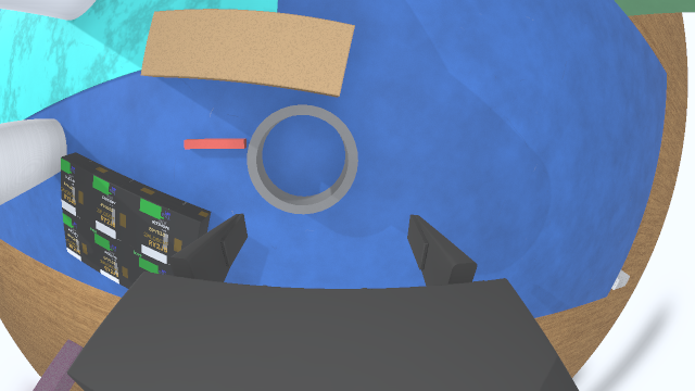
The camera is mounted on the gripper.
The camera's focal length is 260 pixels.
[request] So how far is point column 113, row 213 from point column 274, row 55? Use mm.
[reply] About 228 mm.
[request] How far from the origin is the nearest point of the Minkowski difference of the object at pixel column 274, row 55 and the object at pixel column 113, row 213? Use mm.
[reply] About 110 mm.
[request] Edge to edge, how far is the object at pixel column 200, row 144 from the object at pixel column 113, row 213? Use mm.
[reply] About 54 mm.
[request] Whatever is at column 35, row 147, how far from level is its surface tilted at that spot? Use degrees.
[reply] About 87 degrees.
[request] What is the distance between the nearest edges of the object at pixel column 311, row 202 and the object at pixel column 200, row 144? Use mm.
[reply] About 7 mm.
